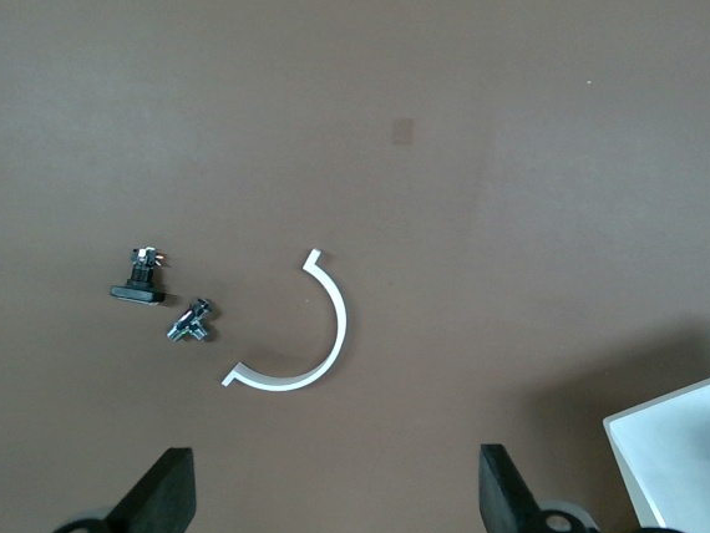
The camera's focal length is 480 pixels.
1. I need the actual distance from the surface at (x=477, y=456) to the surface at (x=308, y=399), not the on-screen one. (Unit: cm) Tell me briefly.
Roughly 21.8 cm in a straight line.
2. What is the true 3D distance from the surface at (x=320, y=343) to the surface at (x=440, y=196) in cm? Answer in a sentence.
My estimate is 22.1 cm.
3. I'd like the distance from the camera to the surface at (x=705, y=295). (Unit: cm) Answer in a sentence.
That's 54.3 cm.
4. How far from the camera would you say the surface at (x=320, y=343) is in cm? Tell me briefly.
Roughly 57.5 cm from the viewpoint.
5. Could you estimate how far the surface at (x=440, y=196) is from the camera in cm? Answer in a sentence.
I'd estimate 54.9 cm.
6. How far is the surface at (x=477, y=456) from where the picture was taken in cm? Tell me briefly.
Roughly 57.8 cm.
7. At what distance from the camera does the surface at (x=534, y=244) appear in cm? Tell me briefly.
Maybe 54.9 cm.
